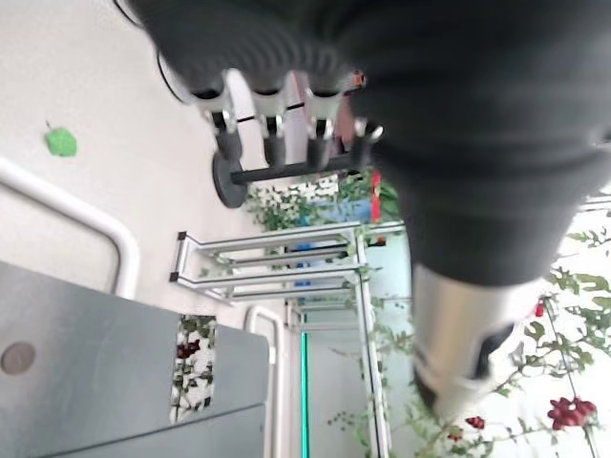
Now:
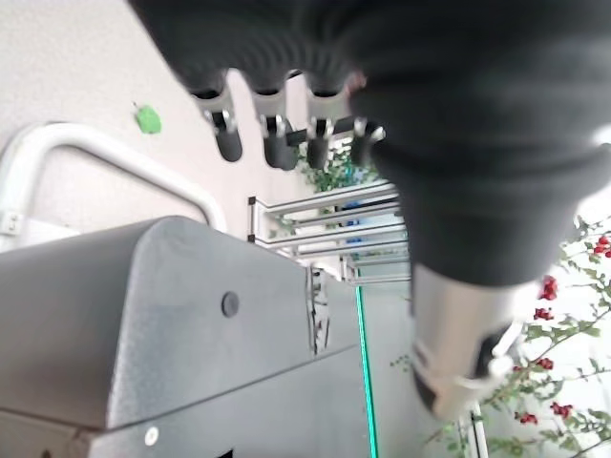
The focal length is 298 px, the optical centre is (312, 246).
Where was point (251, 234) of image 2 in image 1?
[175, 271]
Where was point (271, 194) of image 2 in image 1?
[208, 231]
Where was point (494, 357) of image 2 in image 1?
on the gripper
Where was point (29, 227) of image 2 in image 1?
out of view
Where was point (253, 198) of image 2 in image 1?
[183, 234]
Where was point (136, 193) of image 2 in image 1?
[26, 217]
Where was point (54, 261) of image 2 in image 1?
out of view
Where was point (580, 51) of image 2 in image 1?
on the gripper
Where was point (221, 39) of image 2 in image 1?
on the gripper
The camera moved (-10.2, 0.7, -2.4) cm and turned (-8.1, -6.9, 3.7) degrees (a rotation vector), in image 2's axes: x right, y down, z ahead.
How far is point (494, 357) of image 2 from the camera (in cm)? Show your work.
In image 1: it moves with the camera, so can't triangulate
Estimated depth ≈ 8.8 cm
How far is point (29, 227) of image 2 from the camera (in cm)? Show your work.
In image 1: out of view, so can't triangulate
Estimated depth ≈ 47.0 cm
